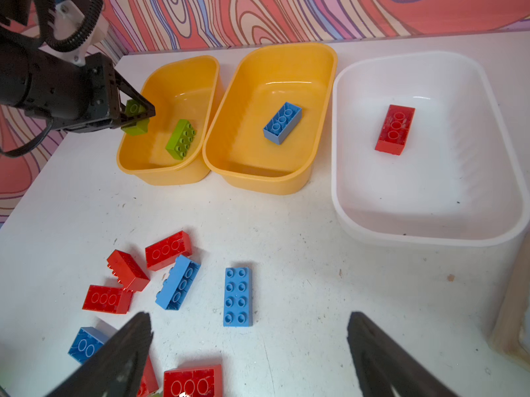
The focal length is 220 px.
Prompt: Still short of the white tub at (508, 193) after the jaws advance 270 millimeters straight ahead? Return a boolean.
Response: False

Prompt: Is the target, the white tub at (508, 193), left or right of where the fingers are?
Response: Right.

